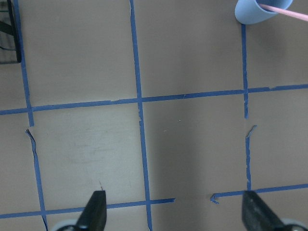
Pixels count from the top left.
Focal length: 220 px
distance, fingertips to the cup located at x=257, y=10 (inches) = 15.0
